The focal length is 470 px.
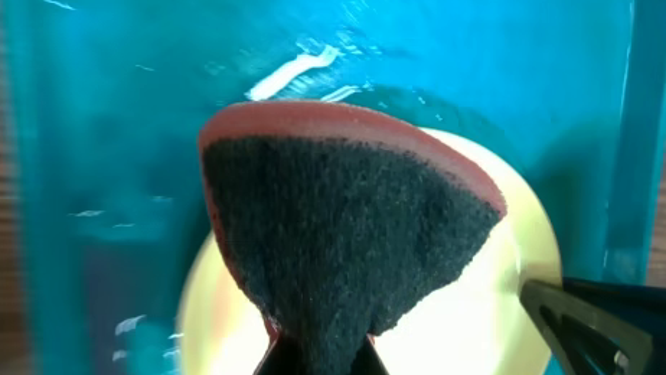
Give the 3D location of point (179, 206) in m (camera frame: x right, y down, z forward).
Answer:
(-0.068, 0.009, 0.205)

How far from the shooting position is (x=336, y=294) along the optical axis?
3.15 inches

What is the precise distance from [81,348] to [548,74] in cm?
25.9

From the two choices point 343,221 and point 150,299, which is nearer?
point 343,221

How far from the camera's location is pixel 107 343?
208mm

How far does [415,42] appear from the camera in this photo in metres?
0.218

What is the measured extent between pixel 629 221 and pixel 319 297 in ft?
0.839

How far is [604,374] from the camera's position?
21.3cm

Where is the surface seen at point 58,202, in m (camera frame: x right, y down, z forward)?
(-0.114, 0.006, 0.191)

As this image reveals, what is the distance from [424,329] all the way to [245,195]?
0.626 feet

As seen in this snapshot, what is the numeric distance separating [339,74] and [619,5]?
154 millimetres

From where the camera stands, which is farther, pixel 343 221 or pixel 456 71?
pixel 456 71

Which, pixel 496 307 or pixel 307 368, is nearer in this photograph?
pixel 307 368

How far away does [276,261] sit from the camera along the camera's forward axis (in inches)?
3.19

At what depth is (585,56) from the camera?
243 mm

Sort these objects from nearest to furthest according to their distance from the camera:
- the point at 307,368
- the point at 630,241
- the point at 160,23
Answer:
the point at 307,368, the point at 160,23, the point at 630,241

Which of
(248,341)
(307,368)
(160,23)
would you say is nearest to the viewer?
(307,368)

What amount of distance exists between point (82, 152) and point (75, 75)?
0.031 metres

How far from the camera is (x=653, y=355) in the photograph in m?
0.177

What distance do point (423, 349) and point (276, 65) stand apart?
0.534 feet

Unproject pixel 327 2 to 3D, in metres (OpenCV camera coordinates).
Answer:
(-0.002, -0.081, 0.205)

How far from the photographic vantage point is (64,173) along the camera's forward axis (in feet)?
0.623

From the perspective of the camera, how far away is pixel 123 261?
20.3 centimetres
